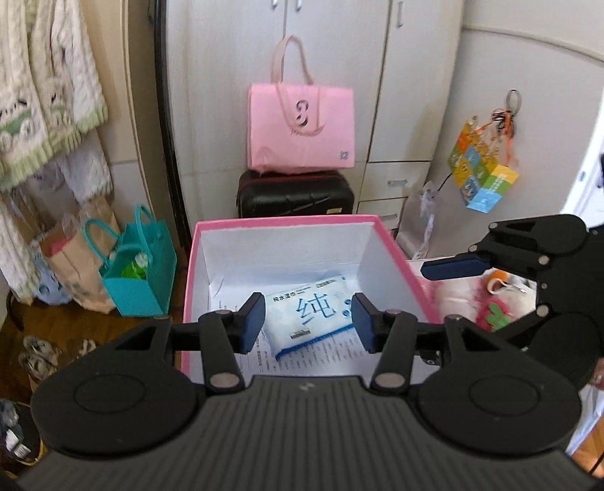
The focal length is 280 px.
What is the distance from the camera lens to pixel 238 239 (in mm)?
298

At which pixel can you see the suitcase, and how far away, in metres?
[296, 195], 0.815 metres

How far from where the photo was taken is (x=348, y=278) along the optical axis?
0.37m

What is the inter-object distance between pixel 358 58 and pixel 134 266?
1.00 m

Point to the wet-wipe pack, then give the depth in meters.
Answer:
[308,315], 0.312 meters

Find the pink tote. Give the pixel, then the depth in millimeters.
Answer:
(302, 128), 785 millimeters

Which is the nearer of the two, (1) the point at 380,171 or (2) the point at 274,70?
(2) the point at 274,70

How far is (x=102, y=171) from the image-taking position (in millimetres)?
818

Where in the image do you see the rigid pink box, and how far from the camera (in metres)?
(283, 221), 0.299 metres

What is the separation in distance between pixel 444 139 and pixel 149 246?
1201 mm

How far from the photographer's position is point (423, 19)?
28.55 inches

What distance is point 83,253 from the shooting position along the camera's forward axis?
69.0 cm

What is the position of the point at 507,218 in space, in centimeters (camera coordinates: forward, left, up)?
(76.3, -67.6, 4.9)

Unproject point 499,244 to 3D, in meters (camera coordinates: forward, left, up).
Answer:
(0.176, -0.147, -0.008)

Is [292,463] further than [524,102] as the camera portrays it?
No

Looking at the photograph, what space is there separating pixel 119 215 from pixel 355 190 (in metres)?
1.00

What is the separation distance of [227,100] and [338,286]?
69.6 centimetres

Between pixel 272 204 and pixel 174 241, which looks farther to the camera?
pixel 174 241

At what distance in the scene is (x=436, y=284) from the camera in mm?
366

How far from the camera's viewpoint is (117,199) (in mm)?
962

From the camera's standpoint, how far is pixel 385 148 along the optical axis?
1052mm
